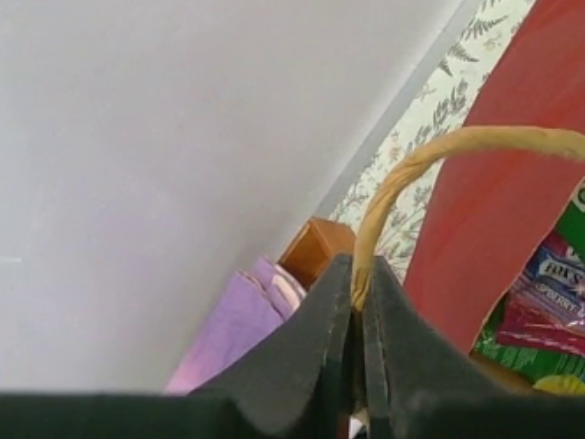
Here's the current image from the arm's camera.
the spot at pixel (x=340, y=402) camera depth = 0.074 metres
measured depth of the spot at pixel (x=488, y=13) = 0.557 metres
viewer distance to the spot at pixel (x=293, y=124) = 0.617 metres
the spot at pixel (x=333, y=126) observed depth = 0.637 metres
